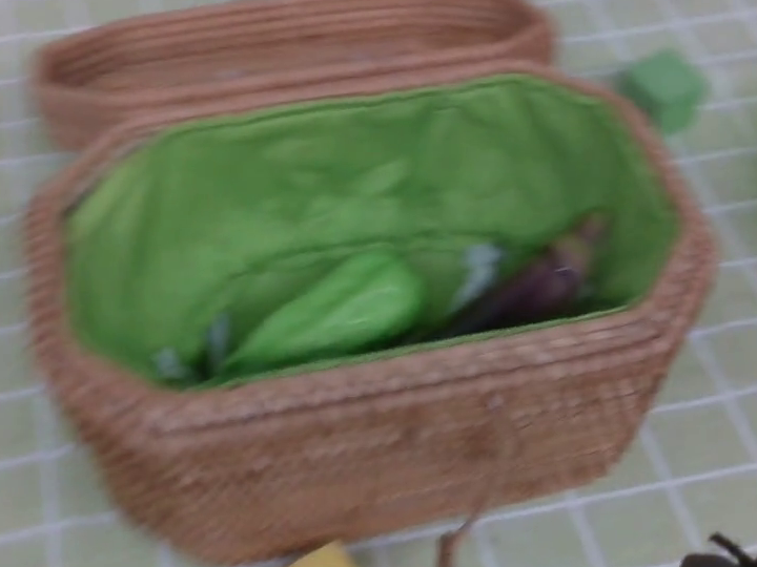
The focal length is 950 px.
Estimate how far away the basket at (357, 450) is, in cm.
34.9
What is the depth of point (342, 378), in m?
0.33
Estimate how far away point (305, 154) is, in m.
0.43
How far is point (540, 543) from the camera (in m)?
0.43
